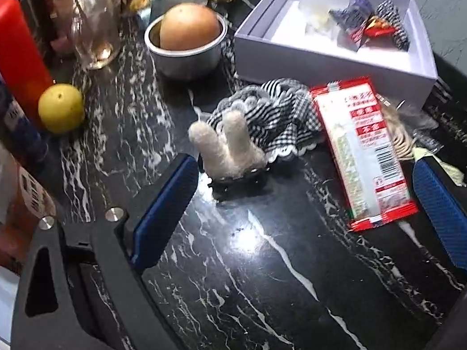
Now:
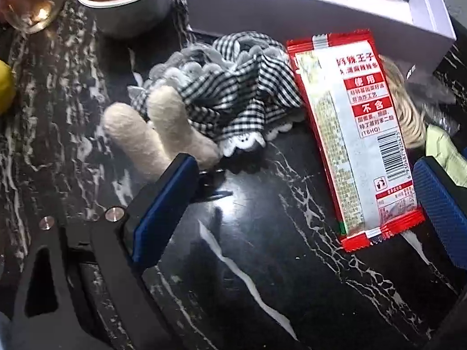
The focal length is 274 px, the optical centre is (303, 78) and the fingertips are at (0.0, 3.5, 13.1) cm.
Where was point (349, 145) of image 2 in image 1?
[354, 154]
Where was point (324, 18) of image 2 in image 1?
[338, 69]
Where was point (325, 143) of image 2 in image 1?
[337, 153]
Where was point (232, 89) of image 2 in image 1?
[276, 116]
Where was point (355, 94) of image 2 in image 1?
[358, 120]
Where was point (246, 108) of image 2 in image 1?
[285, 129]
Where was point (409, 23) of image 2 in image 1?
[403, 70]
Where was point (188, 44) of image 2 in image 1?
[237, 86]
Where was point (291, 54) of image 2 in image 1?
[313, 96]
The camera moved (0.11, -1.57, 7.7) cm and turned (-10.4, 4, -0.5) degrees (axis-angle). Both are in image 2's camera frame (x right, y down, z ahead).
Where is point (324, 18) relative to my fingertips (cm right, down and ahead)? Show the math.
In image 1: (338, 69)
Lens distortion: small
Corrected for the turn = (338, 69) rotated by (10.4, -4, 0.5) degrees = (320, 19)
Disparity in x = 320 - 324 = -4 px, too small to triangulate
Depth by eye ~ 19.8 cm
Right of the camera = (x - centre x) * depth / focal length = (324 - 303) * 19.8 / 274 = 1.5 cm
Down from the camera = (y - centre y) * depth / focal length = (18 - 78) * 19.8 / 274 = -4.3 cm
Offset = (right, down, depth) - fingertips = (1.5, -4.3, 19.8) - (0.0, 3.5, 13.1) = (1.5, -7.8, 6.7) cm
If I closed now, would that point be between the fingertips? no
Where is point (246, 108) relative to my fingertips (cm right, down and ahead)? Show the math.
In image 1: (285, 129)
Lens distortion: small
Corrected for the turn = (285, 129) rotated by (10.4, -4, 0.5) degrees = (266, 79)
Disparity in y = 79 - 108 = -29 px
Pixels from centre = 79 - 78 = 1 px
Depth = (focal length * move down - pixels from centre * move ahead) / disparity = (274 * (-1.57) - 1 * 7.7) / (-29) = (-430.18 - 7.7) / (-29) = -437.88 / (-29) = 15.1 cm
Right of the camera = (x - centre x) * depth / focal length = (246 - 303) * 15.1 / 274 = -3.1 cm
Down from the camera = (y - centre y) * depth / focal length = (108 - 78) * 15.1 / 274 = 1.7 cm
Offset = (right, down, depth) - fingertips = (-3.1, 1.7, 15.1) - (0.0, 3.5, 13.1) = (-3.1, -1.8, 2.0) cm
If I closed now, would that point be between the fingertips? no
